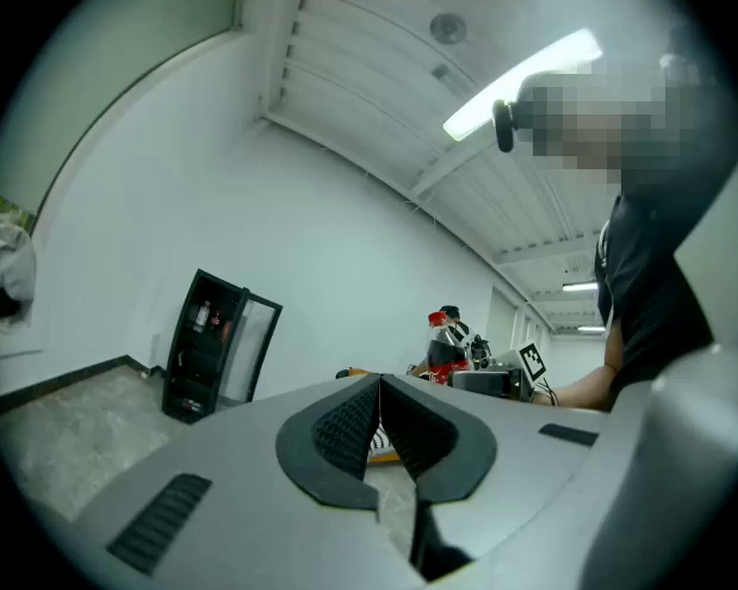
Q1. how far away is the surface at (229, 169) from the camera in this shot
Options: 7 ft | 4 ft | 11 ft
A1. 4 ft

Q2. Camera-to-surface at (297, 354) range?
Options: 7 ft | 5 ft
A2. 5 ft

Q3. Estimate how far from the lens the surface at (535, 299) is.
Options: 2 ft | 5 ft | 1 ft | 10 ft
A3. 10 ft

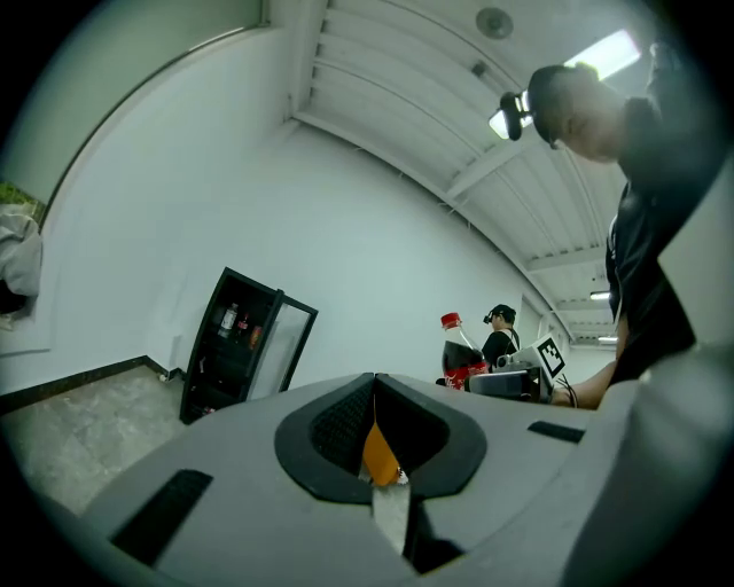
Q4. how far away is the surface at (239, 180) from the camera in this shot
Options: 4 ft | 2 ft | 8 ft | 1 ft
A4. 4 ft

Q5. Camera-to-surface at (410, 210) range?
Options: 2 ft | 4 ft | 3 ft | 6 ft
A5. 6 ft

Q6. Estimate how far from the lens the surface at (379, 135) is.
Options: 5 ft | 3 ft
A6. 5 ft

